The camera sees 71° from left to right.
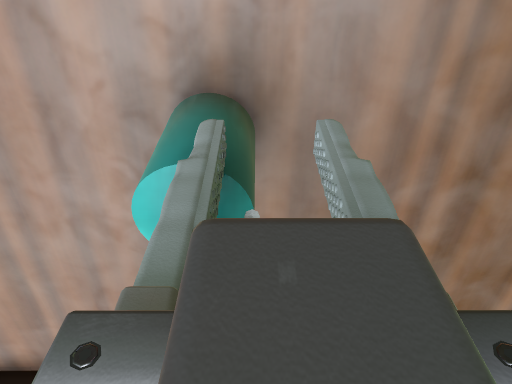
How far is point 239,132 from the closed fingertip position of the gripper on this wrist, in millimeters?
42

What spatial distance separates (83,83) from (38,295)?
0.228m

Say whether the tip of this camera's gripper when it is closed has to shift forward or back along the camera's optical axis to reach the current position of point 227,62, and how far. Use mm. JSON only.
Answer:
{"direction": "forward", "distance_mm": 59}

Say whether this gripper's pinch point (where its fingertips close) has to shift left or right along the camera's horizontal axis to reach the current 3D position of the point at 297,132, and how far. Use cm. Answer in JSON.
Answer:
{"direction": "right", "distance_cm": 2.3}

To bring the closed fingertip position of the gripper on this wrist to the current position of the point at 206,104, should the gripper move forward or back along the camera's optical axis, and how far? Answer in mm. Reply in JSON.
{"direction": "forward", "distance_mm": 49}

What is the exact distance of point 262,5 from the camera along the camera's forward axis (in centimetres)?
20.8

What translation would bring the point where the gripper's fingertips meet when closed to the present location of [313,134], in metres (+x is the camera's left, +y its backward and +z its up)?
(-0.034, -0.087, 0.015)

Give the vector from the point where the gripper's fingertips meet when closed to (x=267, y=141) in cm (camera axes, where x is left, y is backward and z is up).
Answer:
(-0.2, -9.0, 1.0)

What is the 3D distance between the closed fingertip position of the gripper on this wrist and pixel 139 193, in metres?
0.066

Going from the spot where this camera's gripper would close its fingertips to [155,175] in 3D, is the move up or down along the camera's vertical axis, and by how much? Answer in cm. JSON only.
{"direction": "down", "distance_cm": 1.8}

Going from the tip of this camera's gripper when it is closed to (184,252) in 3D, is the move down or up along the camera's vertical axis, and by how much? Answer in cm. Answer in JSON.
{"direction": "down", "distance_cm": 4.1}

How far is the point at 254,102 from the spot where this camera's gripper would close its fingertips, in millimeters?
82

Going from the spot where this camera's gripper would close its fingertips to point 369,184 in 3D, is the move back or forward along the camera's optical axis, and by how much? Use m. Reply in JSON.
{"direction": "back", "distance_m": 0.051}

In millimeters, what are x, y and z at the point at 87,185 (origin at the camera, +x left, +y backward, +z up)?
(130, -277, 5)

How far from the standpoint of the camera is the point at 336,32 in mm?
216

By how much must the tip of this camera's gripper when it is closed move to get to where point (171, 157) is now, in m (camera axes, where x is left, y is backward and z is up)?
(0.046, 0.000, -0.010)

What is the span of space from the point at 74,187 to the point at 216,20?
16.6 centimetres

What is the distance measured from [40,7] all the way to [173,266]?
203 millimetres

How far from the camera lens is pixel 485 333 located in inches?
2.38

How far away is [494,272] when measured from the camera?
1.093 feet
